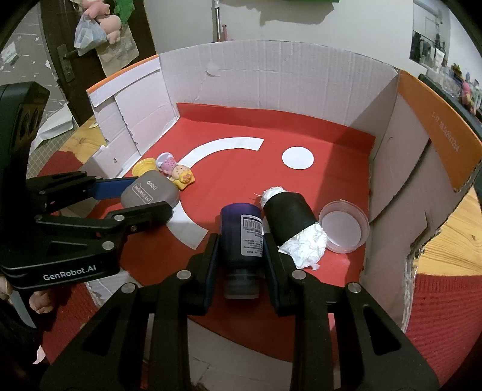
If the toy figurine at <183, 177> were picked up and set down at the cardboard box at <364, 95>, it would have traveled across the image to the right.
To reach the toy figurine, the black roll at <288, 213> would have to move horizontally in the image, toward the left.
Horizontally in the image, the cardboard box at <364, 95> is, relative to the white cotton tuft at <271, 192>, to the right.
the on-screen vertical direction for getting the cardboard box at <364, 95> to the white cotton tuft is down
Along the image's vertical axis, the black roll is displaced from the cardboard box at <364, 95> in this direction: down.
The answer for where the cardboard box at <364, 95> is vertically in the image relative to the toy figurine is up.
